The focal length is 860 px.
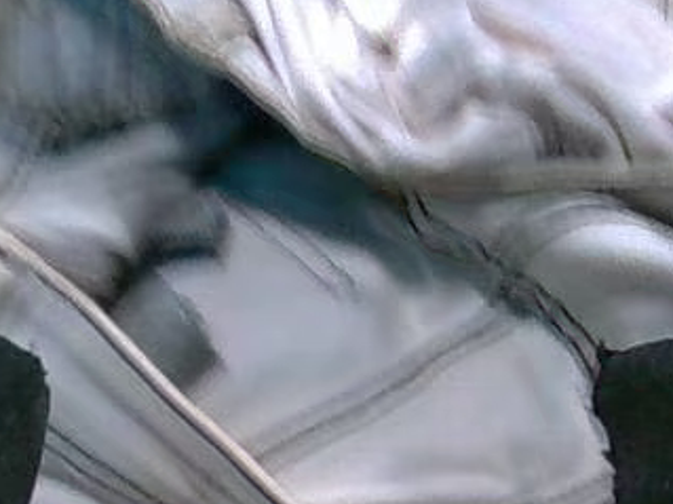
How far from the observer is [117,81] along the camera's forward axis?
0.274m

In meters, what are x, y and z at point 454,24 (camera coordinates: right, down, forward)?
(0.028, -0.054, 0.212)

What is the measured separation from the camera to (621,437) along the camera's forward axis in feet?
0.325

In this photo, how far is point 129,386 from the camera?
0.180 metres

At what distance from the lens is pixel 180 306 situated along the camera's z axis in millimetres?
220

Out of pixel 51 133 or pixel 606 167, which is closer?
pixel 606 167

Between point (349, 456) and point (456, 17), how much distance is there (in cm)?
10.7

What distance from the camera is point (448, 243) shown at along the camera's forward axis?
233mm

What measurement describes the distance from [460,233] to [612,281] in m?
0.043

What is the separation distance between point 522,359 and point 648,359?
0.373 ft

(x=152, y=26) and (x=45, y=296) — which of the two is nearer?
(x=45, y=296)

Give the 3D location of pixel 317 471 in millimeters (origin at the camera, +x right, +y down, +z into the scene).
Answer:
(-4, 50, 193)

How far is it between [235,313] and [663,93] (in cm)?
11.4

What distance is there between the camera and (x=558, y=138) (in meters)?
0.205

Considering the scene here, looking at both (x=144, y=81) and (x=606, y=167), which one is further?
(x=144, y=81)

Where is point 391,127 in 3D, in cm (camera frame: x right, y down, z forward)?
(1.3, -3.1, 21.7)

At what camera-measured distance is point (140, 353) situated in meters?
0.183

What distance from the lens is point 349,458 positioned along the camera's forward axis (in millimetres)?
195

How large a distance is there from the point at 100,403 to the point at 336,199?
9.6 cm

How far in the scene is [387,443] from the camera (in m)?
0.195

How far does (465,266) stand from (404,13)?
0.219ft
